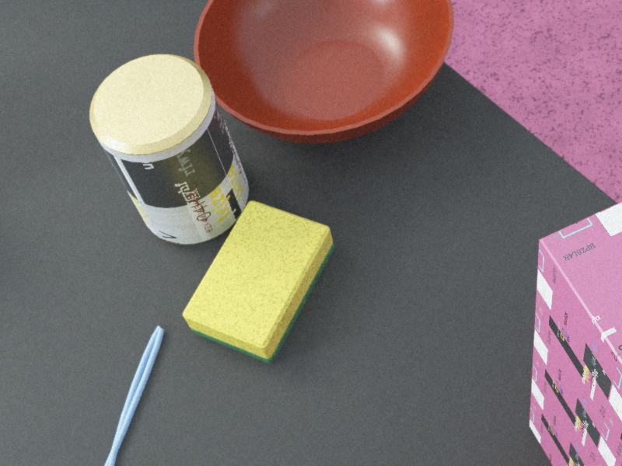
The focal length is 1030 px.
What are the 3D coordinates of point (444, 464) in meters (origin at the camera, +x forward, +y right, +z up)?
(0.575, 0.074, -0.129)

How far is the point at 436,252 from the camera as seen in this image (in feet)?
2.117

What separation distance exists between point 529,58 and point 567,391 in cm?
142.5

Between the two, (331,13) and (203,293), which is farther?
(331,13)

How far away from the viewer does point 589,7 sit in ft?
6.070

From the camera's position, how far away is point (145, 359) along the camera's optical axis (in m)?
0.635

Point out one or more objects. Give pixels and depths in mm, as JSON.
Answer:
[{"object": "bowl", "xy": [321, 62], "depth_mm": 735}]

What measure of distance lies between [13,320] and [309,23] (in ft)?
0.964

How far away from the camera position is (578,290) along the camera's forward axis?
0.390 meters

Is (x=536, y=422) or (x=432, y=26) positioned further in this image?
(x=432, y=26)

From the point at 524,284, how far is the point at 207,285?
0.192 m

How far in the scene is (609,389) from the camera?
40.0cm

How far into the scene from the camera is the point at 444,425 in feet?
1.924

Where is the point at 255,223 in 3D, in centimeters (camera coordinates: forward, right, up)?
(64.8, -3.5, 0.6)

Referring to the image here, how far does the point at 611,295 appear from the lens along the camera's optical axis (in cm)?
38.7

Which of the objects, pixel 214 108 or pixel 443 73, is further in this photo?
pixel 443 73

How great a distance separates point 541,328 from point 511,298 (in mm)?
161

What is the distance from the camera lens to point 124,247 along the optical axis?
0.685 meters
